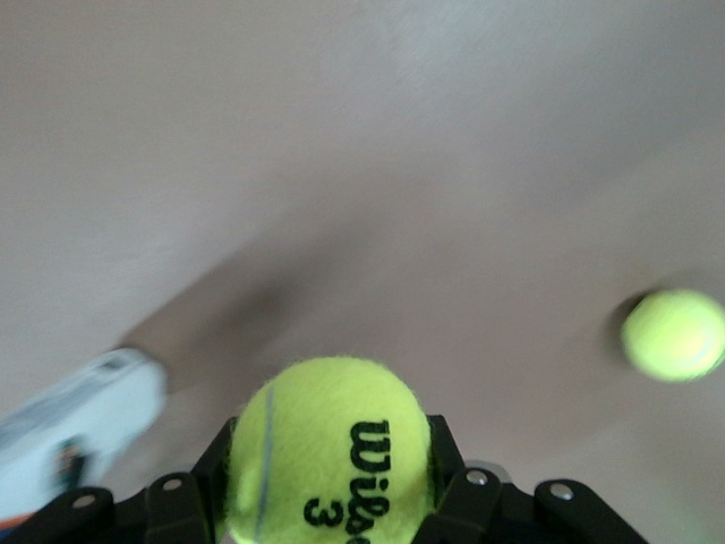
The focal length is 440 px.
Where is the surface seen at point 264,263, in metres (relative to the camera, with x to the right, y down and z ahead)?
(-0.082, -0.008, 0.359)

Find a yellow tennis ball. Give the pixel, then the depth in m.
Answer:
(329, 453), 0.114 m

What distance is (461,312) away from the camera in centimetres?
37.0

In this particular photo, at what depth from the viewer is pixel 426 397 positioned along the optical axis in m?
0.398

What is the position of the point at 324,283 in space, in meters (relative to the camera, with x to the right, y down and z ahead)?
(-0.034, 0.008, 0.364)

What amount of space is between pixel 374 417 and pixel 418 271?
0.245 m

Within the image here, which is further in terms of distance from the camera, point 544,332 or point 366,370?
point 544,332

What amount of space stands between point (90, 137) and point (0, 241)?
0.402 feet

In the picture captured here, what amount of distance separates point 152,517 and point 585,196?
1.121 feet

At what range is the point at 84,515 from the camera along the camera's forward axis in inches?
3.89

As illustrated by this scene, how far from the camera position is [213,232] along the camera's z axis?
35.1 cm

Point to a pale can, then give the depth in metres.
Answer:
(71, 436), 0.286 metres

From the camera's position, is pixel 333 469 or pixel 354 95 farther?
pixel 354 95

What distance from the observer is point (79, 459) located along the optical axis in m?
0.292

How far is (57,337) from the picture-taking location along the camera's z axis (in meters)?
0.385

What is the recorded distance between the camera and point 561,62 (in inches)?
12.02

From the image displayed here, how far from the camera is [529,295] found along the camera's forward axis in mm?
364

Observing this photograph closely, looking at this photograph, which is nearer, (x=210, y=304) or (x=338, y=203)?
(x=338, y=203)

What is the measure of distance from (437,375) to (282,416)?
0.287m
